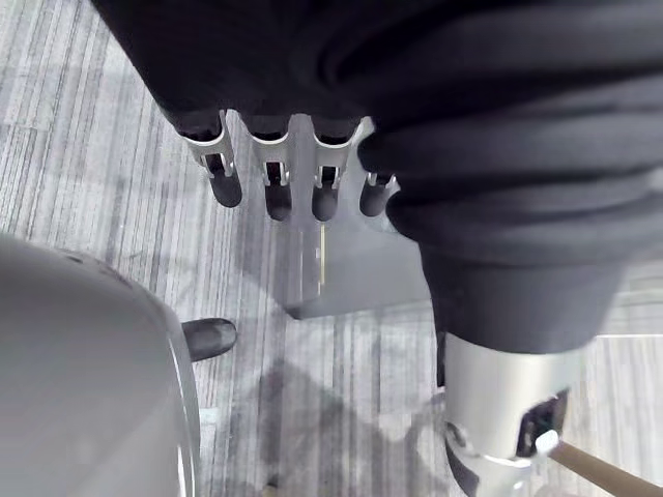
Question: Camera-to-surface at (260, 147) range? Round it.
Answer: 14 centimetres

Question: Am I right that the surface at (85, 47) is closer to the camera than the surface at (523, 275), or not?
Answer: No

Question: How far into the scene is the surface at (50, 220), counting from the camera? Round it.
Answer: 49 centimetres

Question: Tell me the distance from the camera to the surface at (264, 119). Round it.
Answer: 10 centimetres

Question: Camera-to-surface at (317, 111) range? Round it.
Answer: 8 centimetres

